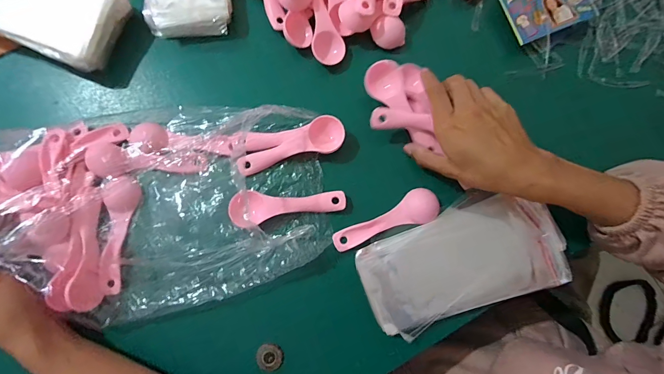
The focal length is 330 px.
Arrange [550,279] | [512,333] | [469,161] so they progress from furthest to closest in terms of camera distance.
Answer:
[512,333] > [550,279] > [469,161]

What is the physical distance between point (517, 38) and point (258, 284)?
1.252 feet

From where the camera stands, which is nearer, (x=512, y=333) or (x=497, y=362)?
(x=497, y=362)

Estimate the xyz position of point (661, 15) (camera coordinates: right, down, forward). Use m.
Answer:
(0.383, -0.199, 0.383)

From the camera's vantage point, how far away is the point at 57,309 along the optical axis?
0.29m

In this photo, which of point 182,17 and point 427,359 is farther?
point 427,359

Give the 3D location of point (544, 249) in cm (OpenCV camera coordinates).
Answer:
(20.7, 6.0, 32.1)

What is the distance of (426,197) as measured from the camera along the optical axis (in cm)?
33.9

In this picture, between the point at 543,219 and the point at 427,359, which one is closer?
the point at 543,219

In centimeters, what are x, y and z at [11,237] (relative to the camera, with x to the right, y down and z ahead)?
(-27.7, 4.3, 28.6)

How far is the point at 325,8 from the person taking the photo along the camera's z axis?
1.168ft

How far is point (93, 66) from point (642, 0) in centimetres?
61.3

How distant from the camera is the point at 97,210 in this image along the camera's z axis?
325 millimetres

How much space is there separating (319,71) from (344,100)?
0.142 ft

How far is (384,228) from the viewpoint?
1.093 ft

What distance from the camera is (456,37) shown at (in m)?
0.38

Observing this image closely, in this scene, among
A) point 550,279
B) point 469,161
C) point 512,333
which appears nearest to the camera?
point 469,161

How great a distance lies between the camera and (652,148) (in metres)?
0.38

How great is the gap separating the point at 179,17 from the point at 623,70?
488mm

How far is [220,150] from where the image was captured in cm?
34.1

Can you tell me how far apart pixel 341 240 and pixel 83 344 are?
24.7cm

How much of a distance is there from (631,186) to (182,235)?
0.40 meters

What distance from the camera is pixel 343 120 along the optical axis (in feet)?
1.17
